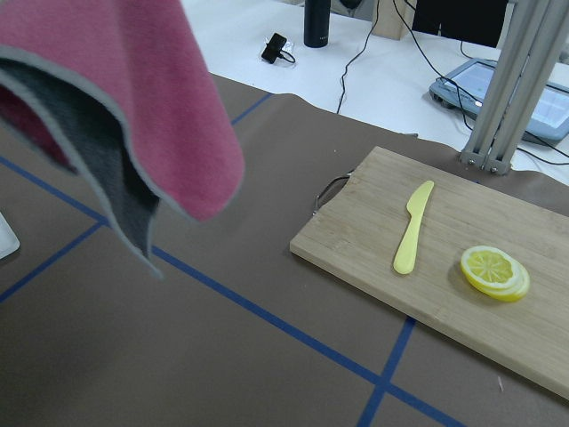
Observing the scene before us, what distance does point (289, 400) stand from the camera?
37.9cm

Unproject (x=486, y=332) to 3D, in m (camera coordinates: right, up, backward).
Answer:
(0.201, -0.120, -0.410)

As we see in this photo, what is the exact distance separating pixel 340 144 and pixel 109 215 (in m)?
0.52

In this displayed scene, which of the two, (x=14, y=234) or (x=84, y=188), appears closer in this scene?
(x=14, y=234)

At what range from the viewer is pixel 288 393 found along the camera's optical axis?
1.258ft

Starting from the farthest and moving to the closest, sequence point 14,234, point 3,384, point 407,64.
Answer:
point 407,64 > point 14,234 > point 3,384

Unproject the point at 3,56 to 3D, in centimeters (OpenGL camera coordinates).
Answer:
(-9.2, 5.1, -13.3)

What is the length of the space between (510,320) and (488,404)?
90 mm

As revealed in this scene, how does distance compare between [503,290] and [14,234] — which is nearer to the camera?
[503,290]

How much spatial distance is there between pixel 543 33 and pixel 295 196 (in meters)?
0.35

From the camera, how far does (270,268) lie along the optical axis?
48.7 centimetres

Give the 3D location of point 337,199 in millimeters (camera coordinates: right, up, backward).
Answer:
(69, 17, -549)

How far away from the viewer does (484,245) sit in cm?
48.9

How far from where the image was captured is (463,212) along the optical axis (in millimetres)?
530

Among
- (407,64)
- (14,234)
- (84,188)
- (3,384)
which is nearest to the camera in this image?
(3,384)

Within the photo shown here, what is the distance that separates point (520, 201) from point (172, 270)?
0.46m

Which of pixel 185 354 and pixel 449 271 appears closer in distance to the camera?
pixel 185 354

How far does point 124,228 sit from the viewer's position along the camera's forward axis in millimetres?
185

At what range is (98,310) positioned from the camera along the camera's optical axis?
44.7cm

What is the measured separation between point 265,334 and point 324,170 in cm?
27.7

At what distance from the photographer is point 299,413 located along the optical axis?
371 mm

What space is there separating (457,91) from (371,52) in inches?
13.42

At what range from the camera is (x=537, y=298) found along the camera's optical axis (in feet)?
1.43
